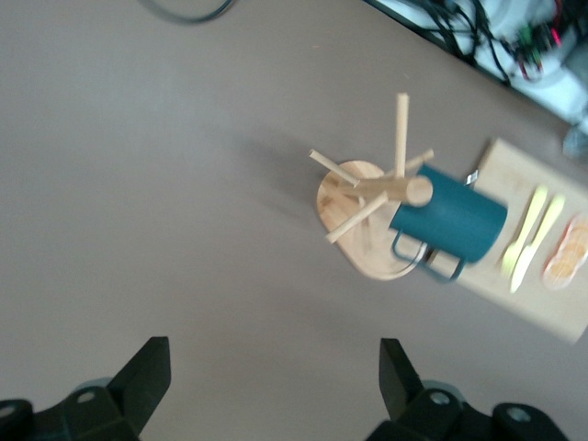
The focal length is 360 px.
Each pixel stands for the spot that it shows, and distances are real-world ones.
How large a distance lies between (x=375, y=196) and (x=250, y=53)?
13.48 inches

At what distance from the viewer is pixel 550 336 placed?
0.660 meters

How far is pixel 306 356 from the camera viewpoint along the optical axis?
24.38 inches

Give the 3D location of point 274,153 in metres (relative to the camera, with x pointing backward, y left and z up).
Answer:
(-0.573, 0.036, 0.113)

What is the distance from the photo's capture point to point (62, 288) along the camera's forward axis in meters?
0.567

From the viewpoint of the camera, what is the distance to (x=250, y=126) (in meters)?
0.565

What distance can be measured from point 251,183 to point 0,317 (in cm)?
45.2

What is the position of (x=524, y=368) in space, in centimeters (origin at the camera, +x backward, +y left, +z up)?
(-66.3, -42.7, -27.1)

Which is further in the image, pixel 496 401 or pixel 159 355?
pixel 496 401

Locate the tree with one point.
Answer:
(372, 193)

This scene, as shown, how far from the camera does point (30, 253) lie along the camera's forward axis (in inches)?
21.87

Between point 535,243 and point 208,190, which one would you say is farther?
point 535,243

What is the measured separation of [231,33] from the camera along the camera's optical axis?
21.49 inches

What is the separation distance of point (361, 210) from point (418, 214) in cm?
5.9

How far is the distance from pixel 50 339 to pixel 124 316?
124 mm

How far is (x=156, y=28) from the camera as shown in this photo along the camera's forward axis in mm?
535

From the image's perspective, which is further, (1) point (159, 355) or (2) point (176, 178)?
(2) point (176, 178)

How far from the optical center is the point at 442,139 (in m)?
0.596
